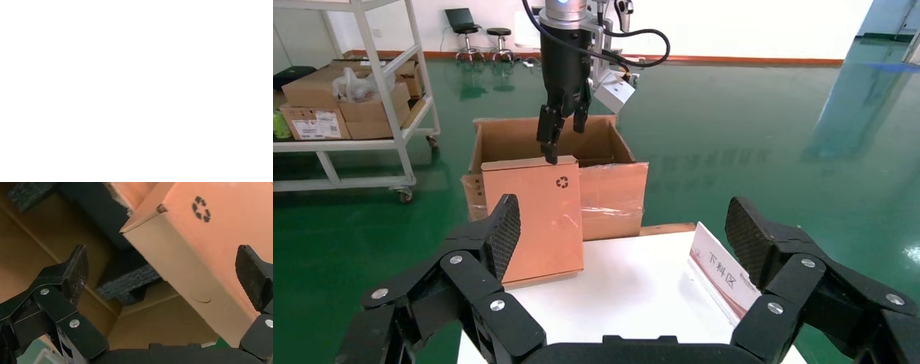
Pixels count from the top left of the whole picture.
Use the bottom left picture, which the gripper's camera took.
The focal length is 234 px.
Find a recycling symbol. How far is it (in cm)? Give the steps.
Pixel: (201, 209)
Opposite edges: (196, 197), (205, 222)
Size in pixels = √((205 − 196)² + (222 − 197)²) = 27 px
Real size ≈ 2.2 cm
Depth = focal length × real size / size in pixels = 234 × 2.2 / 27 = 19.1 cm
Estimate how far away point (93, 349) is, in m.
0.075
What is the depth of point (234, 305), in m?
0.195
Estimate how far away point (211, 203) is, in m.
0.211
